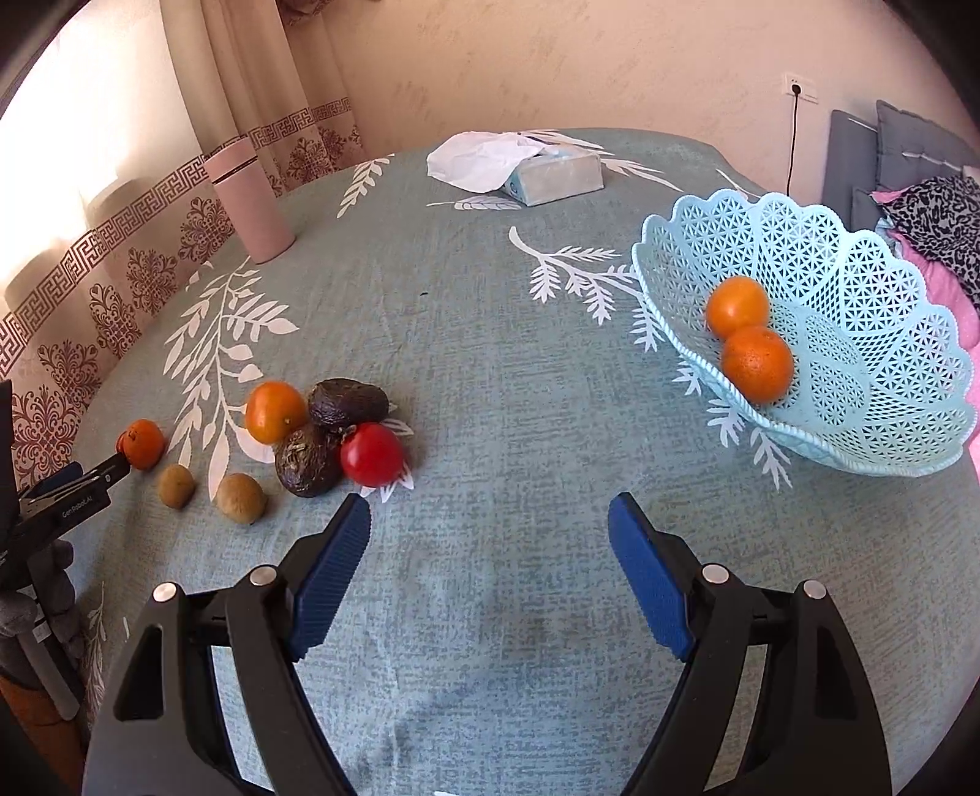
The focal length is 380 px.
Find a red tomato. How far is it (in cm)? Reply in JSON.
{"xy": [372, 460], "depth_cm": 15.6}
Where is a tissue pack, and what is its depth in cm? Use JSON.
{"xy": [559, 172], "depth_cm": 30.2}
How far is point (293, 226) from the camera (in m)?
0.440
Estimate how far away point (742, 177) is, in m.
0.331
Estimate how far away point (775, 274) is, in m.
0.191
